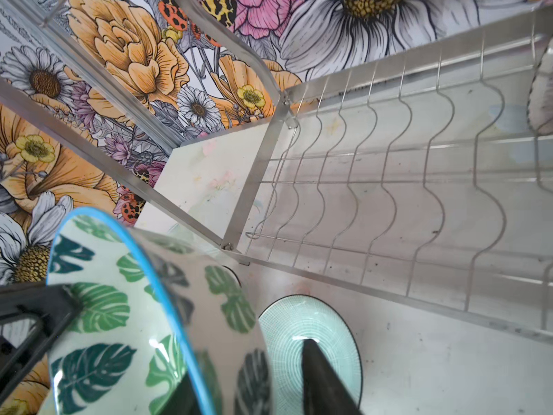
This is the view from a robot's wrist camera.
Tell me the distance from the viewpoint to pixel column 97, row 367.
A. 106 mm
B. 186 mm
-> A
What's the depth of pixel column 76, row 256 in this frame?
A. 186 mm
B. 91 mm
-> B
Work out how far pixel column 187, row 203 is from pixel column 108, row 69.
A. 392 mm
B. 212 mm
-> A
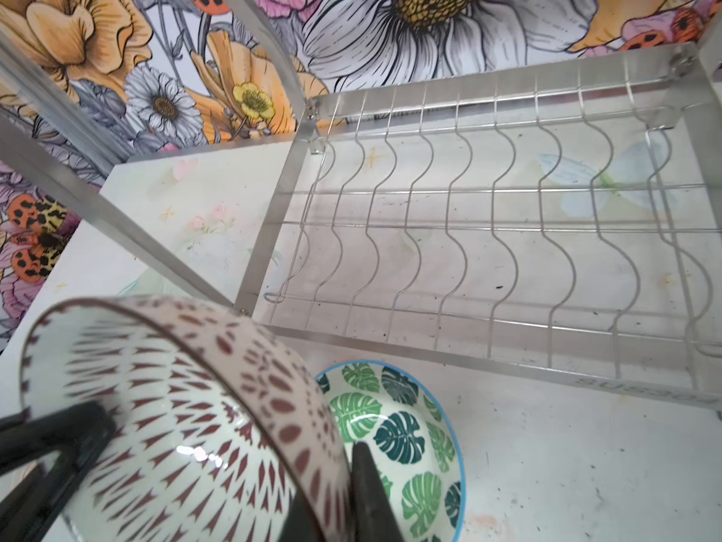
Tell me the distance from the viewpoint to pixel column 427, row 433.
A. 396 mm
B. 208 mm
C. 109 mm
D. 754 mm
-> B
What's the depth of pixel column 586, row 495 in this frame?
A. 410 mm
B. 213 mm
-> B
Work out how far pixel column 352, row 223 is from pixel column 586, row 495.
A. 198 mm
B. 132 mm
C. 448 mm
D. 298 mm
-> D
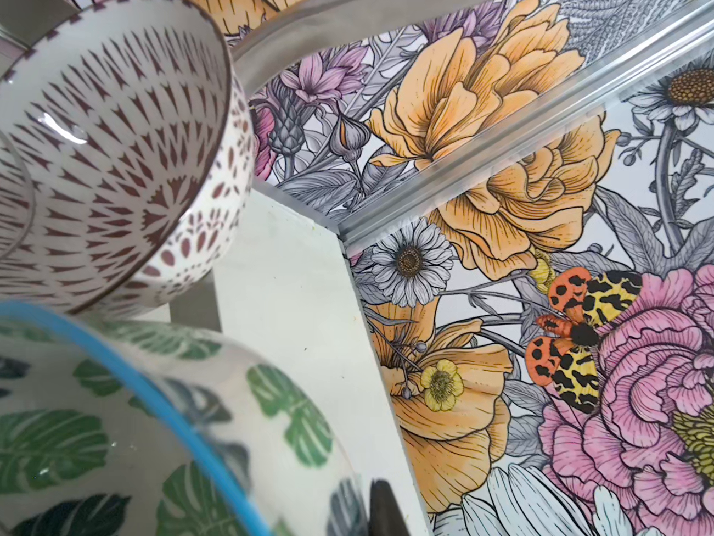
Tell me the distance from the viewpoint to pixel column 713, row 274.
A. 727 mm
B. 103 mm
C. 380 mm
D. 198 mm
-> C
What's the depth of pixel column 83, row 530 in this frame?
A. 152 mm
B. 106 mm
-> B
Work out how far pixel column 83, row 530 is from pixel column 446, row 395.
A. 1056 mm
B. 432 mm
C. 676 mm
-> B
